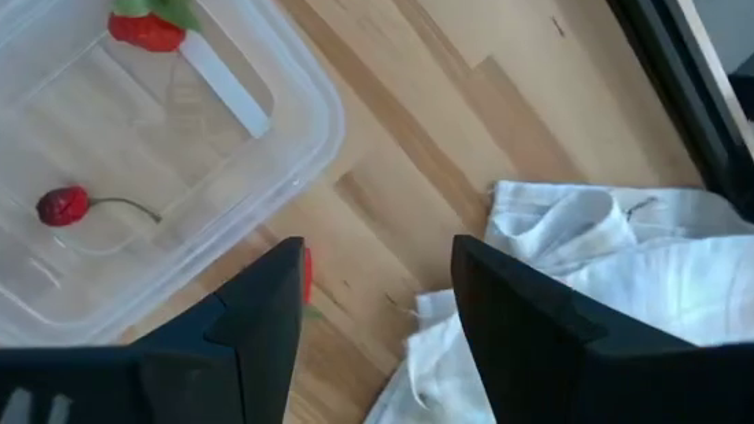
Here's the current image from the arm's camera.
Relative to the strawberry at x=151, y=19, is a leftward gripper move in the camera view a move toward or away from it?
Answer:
toward
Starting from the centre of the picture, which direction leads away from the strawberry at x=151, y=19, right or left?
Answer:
right
